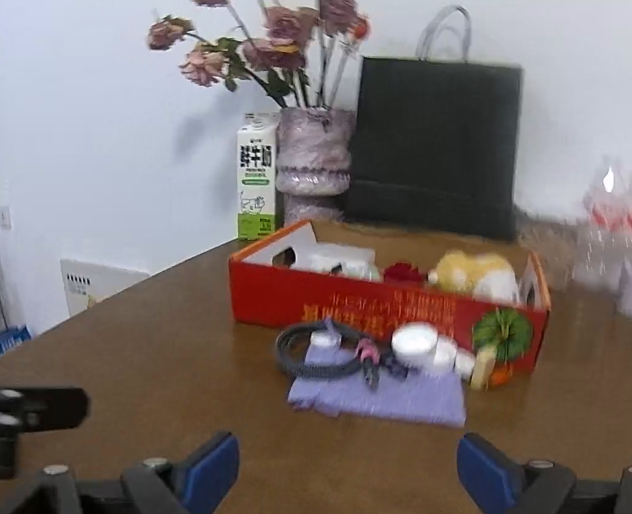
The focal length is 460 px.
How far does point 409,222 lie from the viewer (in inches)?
27.16

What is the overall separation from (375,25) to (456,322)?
22.70 inches

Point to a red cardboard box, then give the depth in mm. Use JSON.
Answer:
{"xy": [385, 312], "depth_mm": 428}

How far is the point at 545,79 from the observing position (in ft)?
2.09

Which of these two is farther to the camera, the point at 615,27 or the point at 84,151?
the point at 84,151

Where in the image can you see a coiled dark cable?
(308, 355)

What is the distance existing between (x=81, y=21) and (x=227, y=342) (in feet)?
3.63

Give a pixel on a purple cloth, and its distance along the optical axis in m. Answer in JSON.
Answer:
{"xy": [380, 395], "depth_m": 0.357}

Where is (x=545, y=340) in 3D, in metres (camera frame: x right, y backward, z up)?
(0.257, -0.462, -0.087)

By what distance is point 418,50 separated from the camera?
28.01 inches

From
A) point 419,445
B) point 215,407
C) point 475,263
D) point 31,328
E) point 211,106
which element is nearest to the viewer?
point 419,445

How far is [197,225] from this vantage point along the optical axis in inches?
40.10

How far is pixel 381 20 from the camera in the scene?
28.53 inches

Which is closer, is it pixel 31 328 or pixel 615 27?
pixel 615 27

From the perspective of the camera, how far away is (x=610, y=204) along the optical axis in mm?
602

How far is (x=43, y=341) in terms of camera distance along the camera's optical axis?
451 millimetres

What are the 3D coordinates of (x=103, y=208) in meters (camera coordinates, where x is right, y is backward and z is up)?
(-0.577, -1.149, 0.148)

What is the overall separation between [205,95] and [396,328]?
72.6 cm

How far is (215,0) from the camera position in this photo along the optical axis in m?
0.65

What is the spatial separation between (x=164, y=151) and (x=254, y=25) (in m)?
0.36
